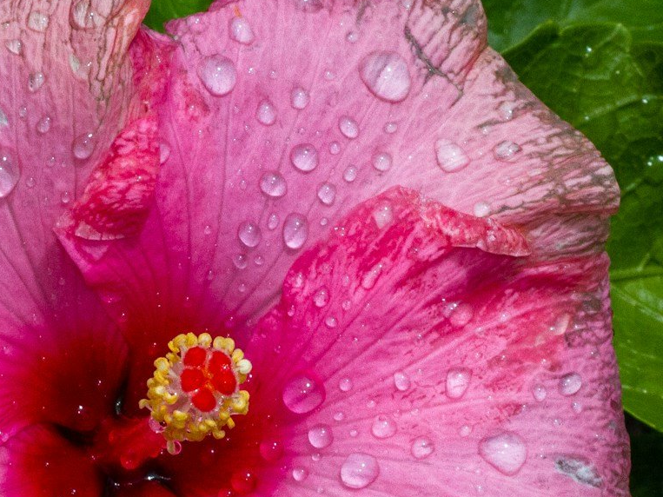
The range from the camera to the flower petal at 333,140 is 8.4 inches.
